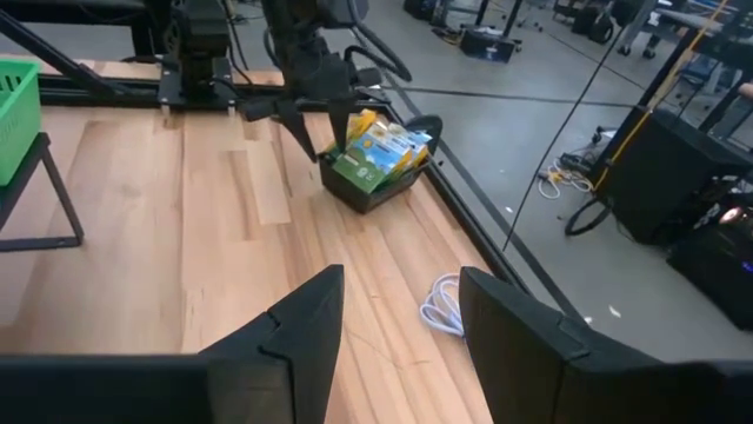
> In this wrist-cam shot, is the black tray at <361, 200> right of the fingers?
nope
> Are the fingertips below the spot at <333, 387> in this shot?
nope
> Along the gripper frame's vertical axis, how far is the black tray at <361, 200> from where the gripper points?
down: 115 millimeters
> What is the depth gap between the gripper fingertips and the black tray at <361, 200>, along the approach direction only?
413 millimeters
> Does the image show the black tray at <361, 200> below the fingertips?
nope
